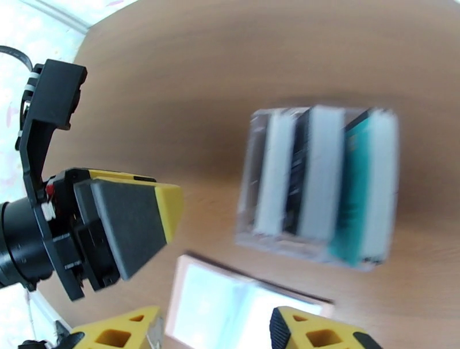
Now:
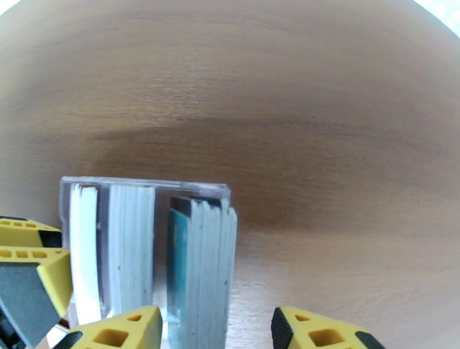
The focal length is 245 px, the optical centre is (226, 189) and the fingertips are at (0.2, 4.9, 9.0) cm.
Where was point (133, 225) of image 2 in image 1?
[331, 131]
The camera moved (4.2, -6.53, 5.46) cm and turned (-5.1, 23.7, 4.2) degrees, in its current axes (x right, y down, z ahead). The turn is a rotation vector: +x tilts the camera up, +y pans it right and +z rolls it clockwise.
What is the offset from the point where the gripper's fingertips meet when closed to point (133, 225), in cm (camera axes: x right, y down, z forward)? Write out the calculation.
In image 1: (331, 131)
Lens distortion: too large to triangulate
Depth: about 9.9 cm
Right of the camera: about -4.0 cm
Down from the camera: about 1.6 cm
From the fingertips = (right, down, depth) - fingertips = (-4.0, 1.6, 9.9) - (0.2, 4.9, 9.0) = (-4.2, -3.3, 0.9) cm
Would closing now pinch that exact spot? no
